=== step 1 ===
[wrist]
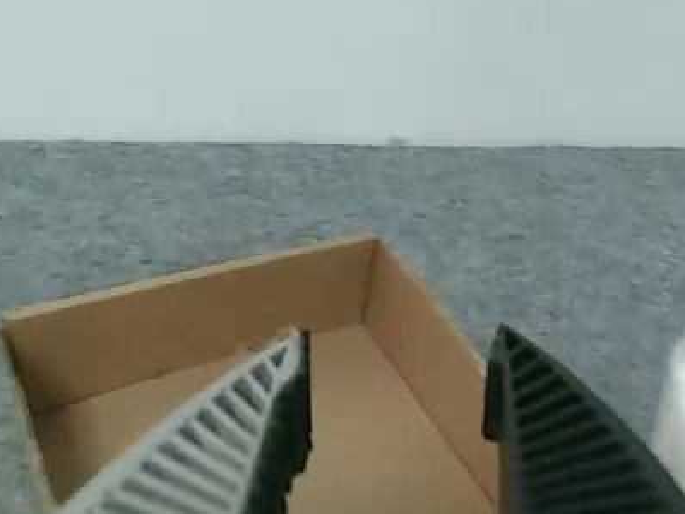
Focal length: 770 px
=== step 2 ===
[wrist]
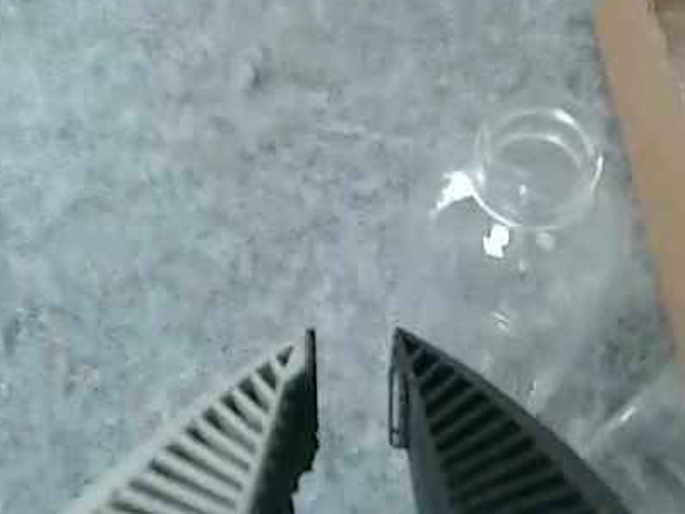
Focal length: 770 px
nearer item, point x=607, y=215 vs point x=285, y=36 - point x=607, y=215
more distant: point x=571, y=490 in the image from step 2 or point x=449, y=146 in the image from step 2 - point x=449, y=146 in the image from step 2
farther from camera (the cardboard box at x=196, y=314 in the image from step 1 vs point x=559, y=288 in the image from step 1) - point x=559, y=288 in the image from step 1
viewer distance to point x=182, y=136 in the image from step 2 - 11.8in
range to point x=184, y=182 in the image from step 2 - 11.4in
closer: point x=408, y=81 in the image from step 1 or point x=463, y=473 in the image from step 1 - point x=463, y=473 in the image from step 1
